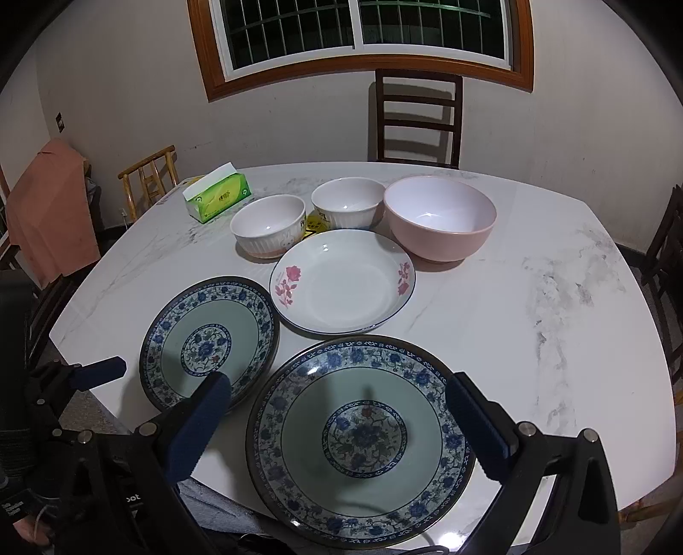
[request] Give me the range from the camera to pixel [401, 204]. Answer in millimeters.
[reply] 347
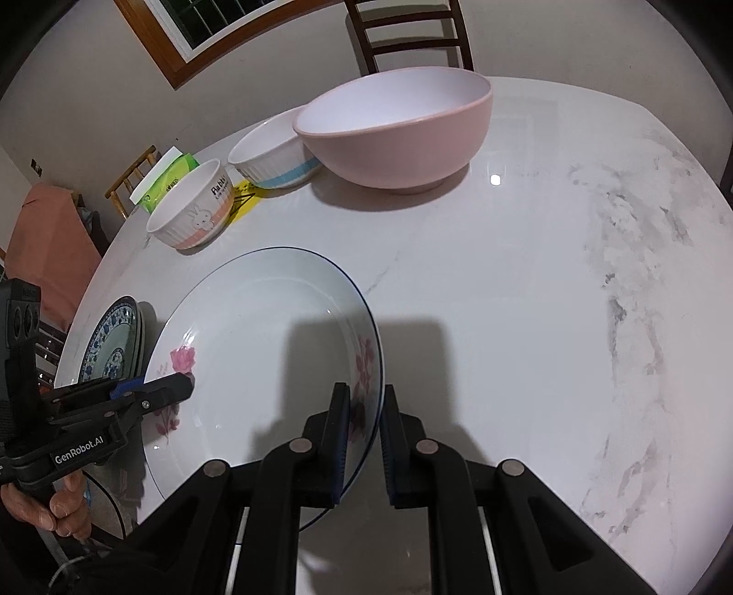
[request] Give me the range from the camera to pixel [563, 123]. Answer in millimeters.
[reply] 207
